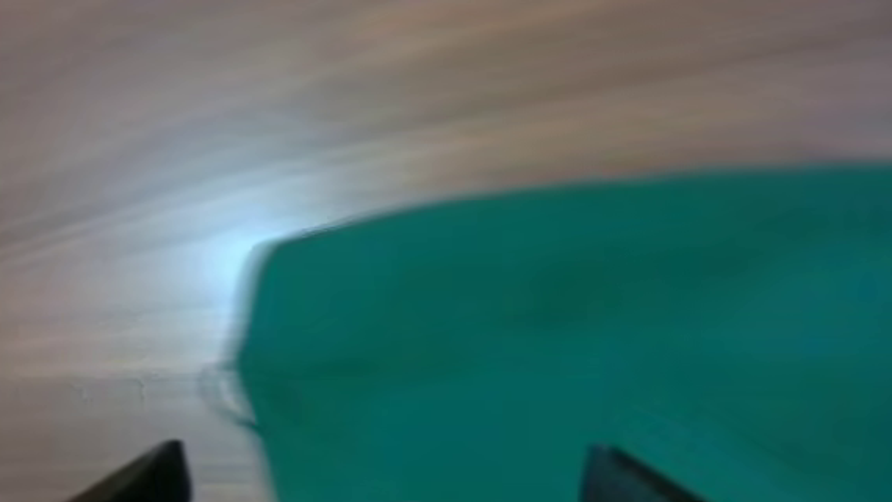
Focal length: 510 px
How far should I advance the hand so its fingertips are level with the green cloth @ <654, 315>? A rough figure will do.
7 in.
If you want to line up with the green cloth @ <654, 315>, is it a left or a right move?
Right.
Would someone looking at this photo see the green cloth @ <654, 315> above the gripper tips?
Yes.
